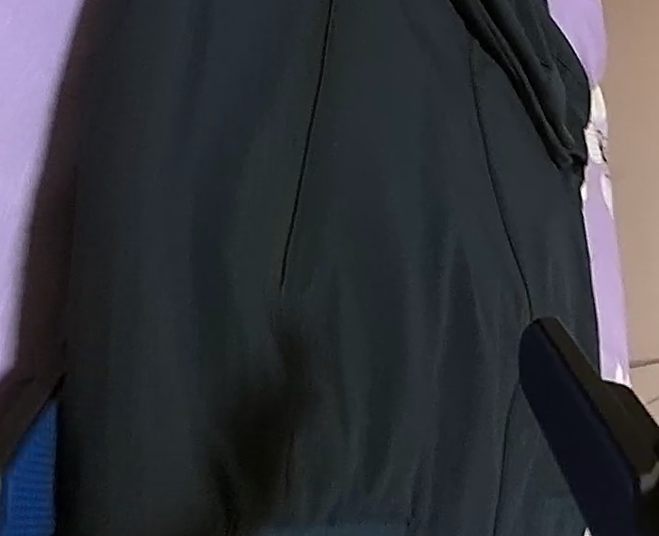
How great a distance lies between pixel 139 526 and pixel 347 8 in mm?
188

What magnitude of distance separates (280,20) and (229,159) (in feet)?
0.19

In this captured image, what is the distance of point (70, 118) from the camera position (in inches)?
4.38

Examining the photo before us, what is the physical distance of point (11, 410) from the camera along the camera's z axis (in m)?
0.08

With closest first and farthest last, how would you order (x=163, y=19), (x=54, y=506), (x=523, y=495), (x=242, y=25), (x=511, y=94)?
(x=54, y=506) → (x=163, y=19) → (x=242, y=25) → (x=523, y=495) → (x=511, y=94)

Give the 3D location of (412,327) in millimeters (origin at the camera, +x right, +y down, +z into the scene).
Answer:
(29, 21, 202)

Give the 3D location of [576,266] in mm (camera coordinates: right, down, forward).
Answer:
(203, 4, 450)

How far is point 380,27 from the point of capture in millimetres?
226

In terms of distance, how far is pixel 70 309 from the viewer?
0.10 meters

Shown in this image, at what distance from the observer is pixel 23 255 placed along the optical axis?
99mm

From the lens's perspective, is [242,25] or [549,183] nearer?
[242,25]

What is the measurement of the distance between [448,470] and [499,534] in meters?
0.08

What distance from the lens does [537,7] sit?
1.737 ft

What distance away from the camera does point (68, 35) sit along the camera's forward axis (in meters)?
0.11

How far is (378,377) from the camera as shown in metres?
0.18

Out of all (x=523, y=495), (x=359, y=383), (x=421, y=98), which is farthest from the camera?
(x=523, y=495)

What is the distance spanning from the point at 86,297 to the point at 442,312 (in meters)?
0.15

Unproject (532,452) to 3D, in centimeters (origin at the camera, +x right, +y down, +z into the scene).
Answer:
(11.4, 10.9, 30.7)

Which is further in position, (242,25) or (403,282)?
(403,282)

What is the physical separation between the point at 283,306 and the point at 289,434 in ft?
0.11

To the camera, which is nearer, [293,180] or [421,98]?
[293,180]

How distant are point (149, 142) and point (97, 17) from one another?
0.118 feet

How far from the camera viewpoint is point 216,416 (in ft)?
0.41
